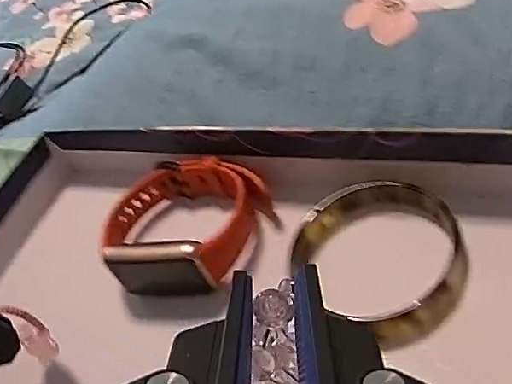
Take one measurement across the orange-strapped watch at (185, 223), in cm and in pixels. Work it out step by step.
True span ≈ 6.7 cm
Edges: (130, 291), (234, 164)
Span in the image = √((234 − 130)² + (291 − 164)²) = 164 px
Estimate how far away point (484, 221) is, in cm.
17.4
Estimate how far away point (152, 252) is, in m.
0.19
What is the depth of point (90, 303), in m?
0.21
